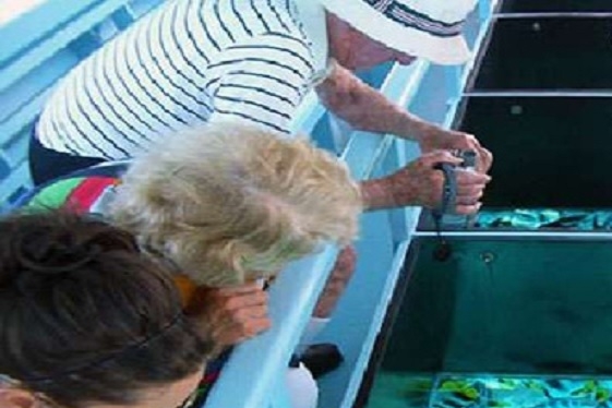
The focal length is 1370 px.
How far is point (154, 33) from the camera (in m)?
1.676
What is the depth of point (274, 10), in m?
1.622
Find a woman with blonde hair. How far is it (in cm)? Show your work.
Location: (225, 222)
Opposite edges: (61, 179), (343, 244)
Size in the image = √((343 − 61)² + (244 − 179)²) = 289 px
Physical size ≈ 30.8 cm
Distance = focal length × physical size / size in the image = 1370 × 30.8 / 289 = 146.0 cm
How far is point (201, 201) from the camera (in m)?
1.434
